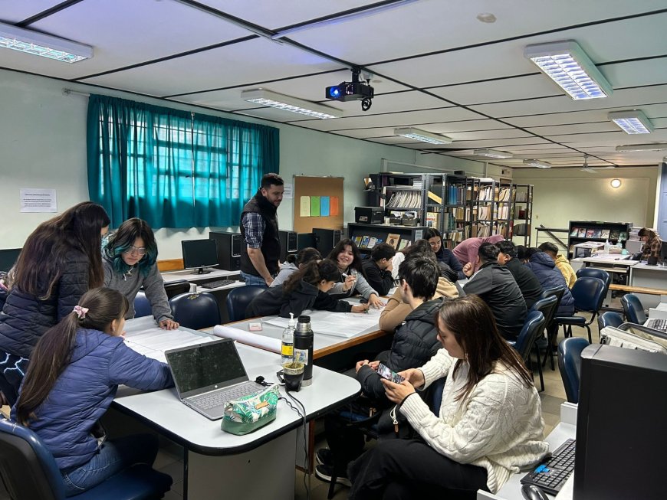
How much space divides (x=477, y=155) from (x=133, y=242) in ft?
27.7

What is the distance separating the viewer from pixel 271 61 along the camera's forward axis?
3492 mm

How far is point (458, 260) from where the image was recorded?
5.72 meters

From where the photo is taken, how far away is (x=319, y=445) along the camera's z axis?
3.15 meters

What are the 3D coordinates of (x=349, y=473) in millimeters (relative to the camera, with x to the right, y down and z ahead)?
(71, 968, 2104)

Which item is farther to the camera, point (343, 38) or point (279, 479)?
point (343, 38)

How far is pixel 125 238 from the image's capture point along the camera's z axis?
2783 mm

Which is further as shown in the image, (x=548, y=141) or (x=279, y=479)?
(x=548, y=141)

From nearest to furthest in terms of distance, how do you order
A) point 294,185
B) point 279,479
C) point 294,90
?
point 279,479
point 294,90
point 294,185

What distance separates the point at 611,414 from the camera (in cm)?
92

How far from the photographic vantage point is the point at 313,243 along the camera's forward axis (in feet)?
21.9

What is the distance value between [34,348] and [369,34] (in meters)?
2.34

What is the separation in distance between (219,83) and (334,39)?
5.45 ft

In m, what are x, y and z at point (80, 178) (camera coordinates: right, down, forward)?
(-2.36, -0.66, 4.53)

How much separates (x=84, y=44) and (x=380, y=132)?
4.41m

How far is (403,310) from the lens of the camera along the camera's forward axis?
9.72 feet

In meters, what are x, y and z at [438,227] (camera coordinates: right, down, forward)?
(1.66, -0.36, 7.71)

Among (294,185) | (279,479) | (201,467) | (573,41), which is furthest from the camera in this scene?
(294,185)

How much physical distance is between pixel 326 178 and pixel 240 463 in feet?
18.0

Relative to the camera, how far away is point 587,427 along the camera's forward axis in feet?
3.11

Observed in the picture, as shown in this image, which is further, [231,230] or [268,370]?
[231,230]

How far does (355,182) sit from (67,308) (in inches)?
236

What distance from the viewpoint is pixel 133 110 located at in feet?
15.6
